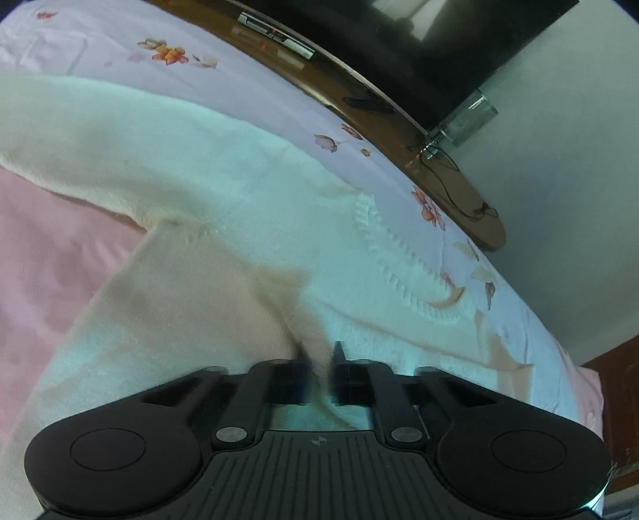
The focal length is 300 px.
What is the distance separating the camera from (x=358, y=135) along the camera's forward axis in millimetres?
375

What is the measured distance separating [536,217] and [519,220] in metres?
0.08

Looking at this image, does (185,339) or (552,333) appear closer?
(185,339)

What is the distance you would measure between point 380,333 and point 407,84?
72.2cm

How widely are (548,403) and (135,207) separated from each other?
610 mm

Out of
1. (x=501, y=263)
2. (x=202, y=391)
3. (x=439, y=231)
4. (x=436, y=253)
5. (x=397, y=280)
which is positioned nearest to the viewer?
(x=202, y=391)

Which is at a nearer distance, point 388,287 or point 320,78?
point 388,287

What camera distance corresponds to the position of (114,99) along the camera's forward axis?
0.17 m

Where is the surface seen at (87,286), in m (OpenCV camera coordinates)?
(-0.113, 0.005, 0.113)

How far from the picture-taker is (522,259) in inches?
43.21

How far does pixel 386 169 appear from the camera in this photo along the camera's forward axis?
369mm

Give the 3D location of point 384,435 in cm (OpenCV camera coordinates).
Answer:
(1.5, 3.7, 6.1)

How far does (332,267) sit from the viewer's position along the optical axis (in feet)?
0.71

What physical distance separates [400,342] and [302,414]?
0.359 ft

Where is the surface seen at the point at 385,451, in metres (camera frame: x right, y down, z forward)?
(0.014, 0.038, 0.056)

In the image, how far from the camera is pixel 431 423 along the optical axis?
6.9 cm

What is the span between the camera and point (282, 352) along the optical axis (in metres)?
0.16

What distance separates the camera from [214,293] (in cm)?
15.2

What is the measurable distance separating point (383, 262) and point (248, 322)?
5.65 inches

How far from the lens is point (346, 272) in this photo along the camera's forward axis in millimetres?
222

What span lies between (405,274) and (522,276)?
1227mm

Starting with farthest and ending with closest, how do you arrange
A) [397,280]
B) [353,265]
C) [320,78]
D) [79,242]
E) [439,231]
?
[320,78] → [439,231] → [397,280] → [353,265] → [79,242]

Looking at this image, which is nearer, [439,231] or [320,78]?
[439,231]
